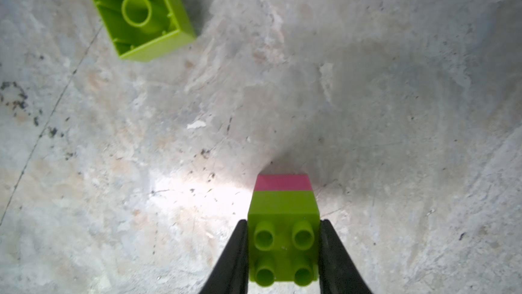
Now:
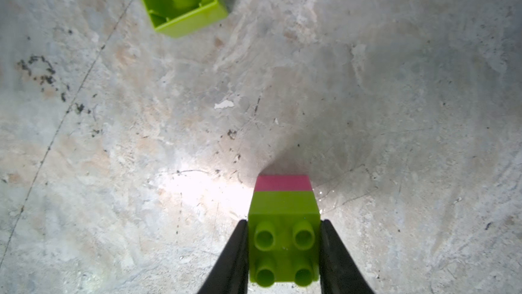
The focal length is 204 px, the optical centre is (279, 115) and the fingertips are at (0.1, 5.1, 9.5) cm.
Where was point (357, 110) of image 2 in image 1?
[327, 126]
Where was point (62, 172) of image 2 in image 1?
[36, 195]
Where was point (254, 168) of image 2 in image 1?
[228, 186]
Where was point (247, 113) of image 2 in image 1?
[220, 133]
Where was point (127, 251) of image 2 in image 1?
[104, 273]
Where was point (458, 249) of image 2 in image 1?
[433, 260]
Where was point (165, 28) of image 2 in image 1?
[130, 55]
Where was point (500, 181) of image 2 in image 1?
[471, 192]
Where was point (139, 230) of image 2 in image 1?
[116, 251]
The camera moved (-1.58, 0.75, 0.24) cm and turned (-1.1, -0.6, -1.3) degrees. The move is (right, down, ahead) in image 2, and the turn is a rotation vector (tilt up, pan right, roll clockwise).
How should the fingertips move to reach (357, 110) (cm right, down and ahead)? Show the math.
Same point in image 1: (327, 126)
Lens distortion: small
With the camera's turn undone = (327, 126) rotated by (1.1, 0.6, 1.3) degrees = (329, 123)
Shift in x = 329 - 357 = -28 px
Pixels from centre = 329 - 279 = 50 px
Depth = (focal length * move right - pixels from centre * move ahead) / shift = (204 * (-1.58) - 50 * 0.24) / (-28) = (-322.32 - 12) / (-28) = -334.32 / (-28) = 11.9 cm
Right of the camera = (x - centre x) * depth / focal length = (357 - 279) * 11.9 / 204 = 4.5 cm
Down from the camera = (y - centre y) * depth / focal length = (110 - 115) * 11.9 / 204 = -0.3 cm
Offset = (right, down, depth) - fingertips = (4.5, -0.3, 11.9) - (0.1, 5.1, 9.5) = (4.4, -5.4, 2.4) cm
Is that point where the fingertips would close? no
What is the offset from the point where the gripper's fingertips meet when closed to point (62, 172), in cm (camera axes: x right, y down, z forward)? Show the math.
Same point in image 1: (36, 195)
Lens distortion: small
With the camera's turn undone = (36, 195) rotated by (1.1, 0.6, 1.3) degrees = (41, 184)
Shift in x = 41 - 62 = -21 px
Pixels from centre = 41 - 279 = -238 px
Depth = (focal length * move right - pixels from centre * move ahead) / shift = (204 * (-1.58) - (-238) * 0.24) / (-21) = (-322.32 - (-57.12)) / (-21) = -265.2 / (-21) = 12.6 cm
Right of the camera ≈ -13.5 cm
Down from the camera ≈ 3.3 cm
Offset = (right, down, depth) - fingertips = (-13.5, 3.3, 12.6) - (0.1, 5.1, 9.5) = (-13.6, -1.8, 3.1) cm
Is that point where the fingertips would close? no
